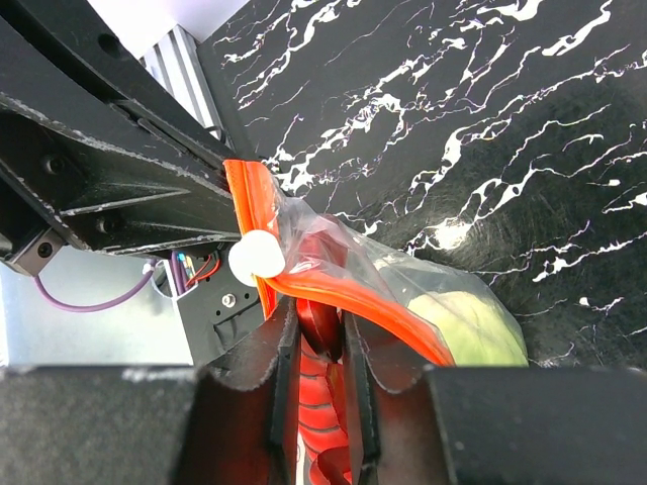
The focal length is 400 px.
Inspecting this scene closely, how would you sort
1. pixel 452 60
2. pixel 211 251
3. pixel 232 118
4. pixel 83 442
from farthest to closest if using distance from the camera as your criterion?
pixel 232 118 → pixel 211 251 → pixel 452 60 → pixel 83 442

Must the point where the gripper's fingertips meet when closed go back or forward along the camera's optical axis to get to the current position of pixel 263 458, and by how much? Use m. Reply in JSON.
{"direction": "back", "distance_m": 0.088}

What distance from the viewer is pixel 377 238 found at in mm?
363

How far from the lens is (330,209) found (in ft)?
1.276

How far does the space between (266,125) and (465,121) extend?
0.704 feet

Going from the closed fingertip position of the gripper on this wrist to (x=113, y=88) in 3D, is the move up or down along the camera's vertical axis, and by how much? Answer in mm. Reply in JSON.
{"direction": "up", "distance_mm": 68}

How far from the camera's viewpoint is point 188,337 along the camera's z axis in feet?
1.428

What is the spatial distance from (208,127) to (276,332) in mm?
426

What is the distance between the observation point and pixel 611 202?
28.7 centimetres

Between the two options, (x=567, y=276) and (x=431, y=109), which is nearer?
(x=567, y=276)

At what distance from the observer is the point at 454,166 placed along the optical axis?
34.3 centimetres

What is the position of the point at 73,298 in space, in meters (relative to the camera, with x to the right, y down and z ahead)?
(-0.351, 0.071, 0.541)

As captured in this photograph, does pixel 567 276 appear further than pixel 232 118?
No

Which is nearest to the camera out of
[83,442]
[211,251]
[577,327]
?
[83,442]

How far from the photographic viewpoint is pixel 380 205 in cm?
36.7

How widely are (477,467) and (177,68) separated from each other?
59.7 cm

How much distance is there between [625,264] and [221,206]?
0.939ft

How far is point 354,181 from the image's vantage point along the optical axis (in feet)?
1.256

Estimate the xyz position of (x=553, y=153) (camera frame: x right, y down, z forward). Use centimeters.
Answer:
(17.8, -7.4, 31.0)

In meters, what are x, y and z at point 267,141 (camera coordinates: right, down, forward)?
(-0.066, -0.116, 0.438)

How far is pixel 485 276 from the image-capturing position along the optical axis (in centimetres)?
31.7

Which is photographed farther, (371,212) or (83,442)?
(371,212)

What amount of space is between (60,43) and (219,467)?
5.02 inches

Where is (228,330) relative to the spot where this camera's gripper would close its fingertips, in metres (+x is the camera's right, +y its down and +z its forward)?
(-0.101, 0.069, 0.265)

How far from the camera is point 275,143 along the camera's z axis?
0.433 metres

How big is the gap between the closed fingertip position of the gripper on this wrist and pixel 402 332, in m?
0.047

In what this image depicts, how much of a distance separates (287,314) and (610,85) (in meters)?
0.327
